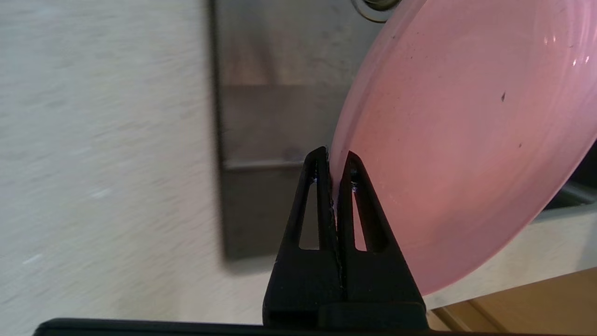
Prompt: The spot at (45,172) — depth?
Response: Around 0.18 meters.

Prompt: How far apart are the spot at (89,210) and the plate @ (466,139) in real space, point to point?
Response: Around 0.24 meters.

Prompt: If I'm looking through this camera, how far away is the plate @ (466,139)?
Response: Around 0.18 meters.

Prompt: I want to know how far the spot at (560,141) is from the spot at (138,158).
Response: Around 0.28 meters.

Prompt: Distance of the spot at (528,184) from the lens?
Response: Around 0.21 meters.

Prompt: Tell me which of the spot at (138,158) and the spot at (493,107) is more distant from the lens.
Response: The spot at (138,158).

Prompt: How far is the spot at (45,172) from the spot at (528,184)?
Response: Around 0.31 meters.

